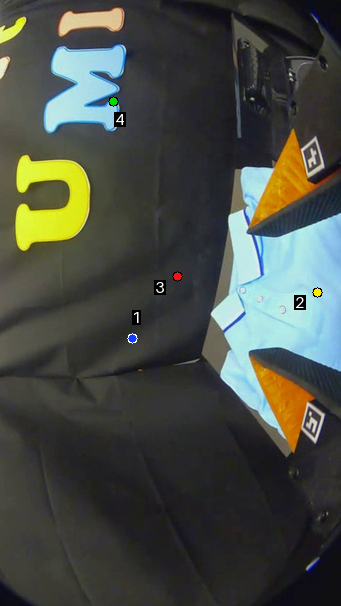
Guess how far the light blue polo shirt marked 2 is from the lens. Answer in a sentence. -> It's roughly 22.7 cm from the lens.
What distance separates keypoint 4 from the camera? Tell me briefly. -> 56.4 cm.
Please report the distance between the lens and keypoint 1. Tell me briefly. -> Around 86.0 cm.
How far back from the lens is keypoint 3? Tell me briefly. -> Around 89.9 cm.
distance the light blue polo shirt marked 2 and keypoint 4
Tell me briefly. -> Approximately 84.9 cm.
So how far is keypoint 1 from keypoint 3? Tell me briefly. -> Straight line: 30.6 cm.
